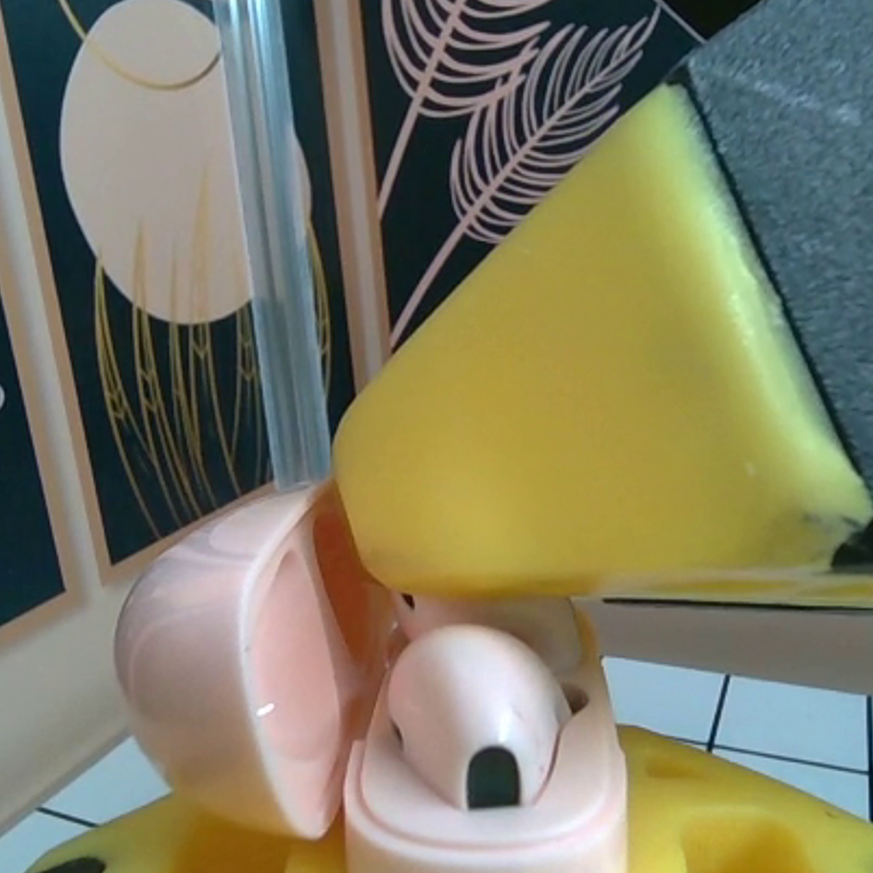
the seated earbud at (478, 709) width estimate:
1.3 cm
